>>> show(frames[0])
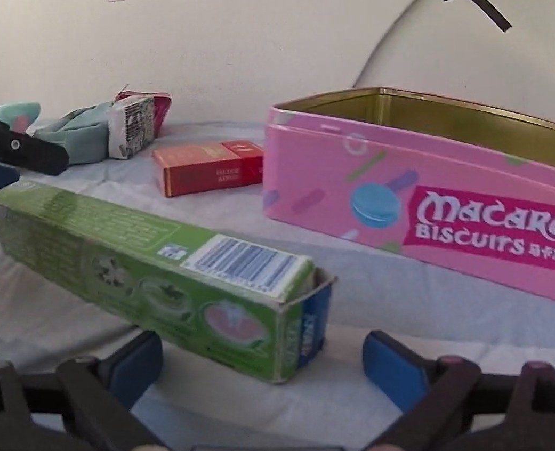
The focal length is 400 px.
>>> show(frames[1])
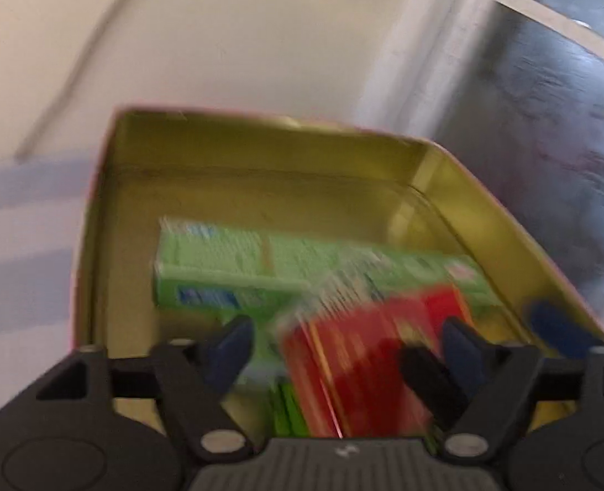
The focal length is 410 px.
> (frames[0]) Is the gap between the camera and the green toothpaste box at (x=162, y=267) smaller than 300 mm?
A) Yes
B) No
A)
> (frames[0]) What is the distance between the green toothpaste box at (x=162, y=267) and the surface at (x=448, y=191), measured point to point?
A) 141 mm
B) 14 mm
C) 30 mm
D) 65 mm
A)
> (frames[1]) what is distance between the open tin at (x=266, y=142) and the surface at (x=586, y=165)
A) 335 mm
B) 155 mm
A)
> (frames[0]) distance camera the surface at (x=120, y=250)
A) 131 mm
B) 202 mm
A)
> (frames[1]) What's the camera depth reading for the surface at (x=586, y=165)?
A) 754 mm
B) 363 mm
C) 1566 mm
B)
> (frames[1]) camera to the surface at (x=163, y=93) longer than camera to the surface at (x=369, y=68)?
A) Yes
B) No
B)
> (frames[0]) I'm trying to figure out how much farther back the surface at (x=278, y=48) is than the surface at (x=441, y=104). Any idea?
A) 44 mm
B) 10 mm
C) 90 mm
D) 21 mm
C)
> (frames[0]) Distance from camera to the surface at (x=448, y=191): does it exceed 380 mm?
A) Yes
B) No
B)
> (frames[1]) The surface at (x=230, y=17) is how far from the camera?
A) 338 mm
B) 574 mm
A)
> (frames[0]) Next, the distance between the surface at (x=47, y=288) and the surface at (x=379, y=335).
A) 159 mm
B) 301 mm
A)
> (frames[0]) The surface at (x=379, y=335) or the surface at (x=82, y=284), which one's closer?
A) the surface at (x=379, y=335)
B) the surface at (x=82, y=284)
A)
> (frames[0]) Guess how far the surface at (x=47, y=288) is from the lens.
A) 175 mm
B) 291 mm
A)
